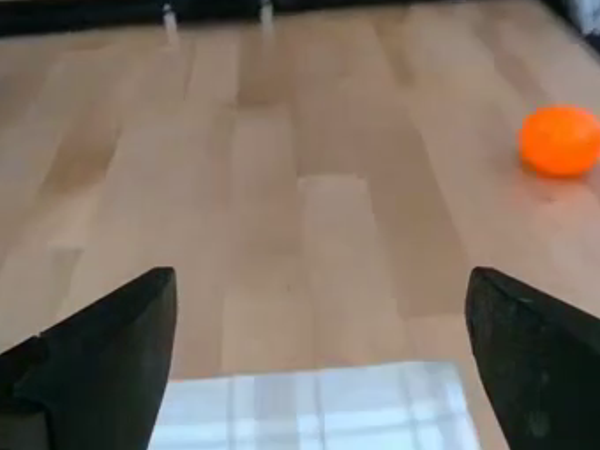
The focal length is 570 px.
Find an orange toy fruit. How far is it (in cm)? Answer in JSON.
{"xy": [560, 133], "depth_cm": 37.0}
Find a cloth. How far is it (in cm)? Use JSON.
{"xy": [332, 438], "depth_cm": 24.4}
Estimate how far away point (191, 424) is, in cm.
25.4
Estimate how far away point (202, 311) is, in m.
0.32
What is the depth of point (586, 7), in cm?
56.5
